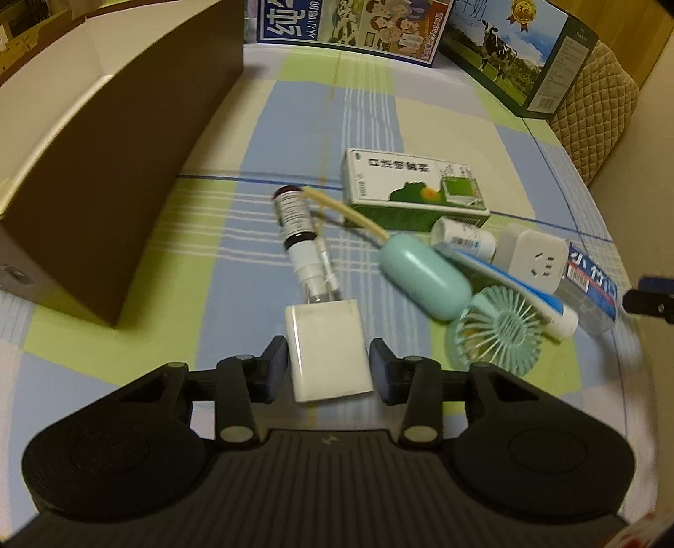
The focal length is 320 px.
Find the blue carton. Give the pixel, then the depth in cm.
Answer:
(349,25), 36.0 cm

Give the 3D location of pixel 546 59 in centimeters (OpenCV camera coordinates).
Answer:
(30.2, -29.2, 28.6)

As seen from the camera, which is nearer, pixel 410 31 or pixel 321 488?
pixel 321 488

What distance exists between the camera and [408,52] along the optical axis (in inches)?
15.47

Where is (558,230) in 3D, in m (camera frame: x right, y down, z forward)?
(0.248, -0.041, 0.275)

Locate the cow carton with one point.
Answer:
(518, 55)

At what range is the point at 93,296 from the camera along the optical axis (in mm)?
141

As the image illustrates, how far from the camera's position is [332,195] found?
0.811ft

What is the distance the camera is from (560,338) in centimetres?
19.5

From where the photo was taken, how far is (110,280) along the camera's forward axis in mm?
160

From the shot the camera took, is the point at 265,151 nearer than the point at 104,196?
No

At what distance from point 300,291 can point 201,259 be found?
0.072 m

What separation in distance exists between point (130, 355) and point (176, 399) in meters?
0.126

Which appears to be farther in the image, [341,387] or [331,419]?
[331,419]

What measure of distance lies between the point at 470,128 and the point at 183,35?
330mm

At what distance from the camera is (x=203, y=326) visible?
181mm

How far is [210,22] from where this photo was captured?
197mm

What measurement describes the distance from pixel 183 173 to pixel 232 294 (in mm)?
126

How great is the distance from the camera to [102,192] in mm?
136
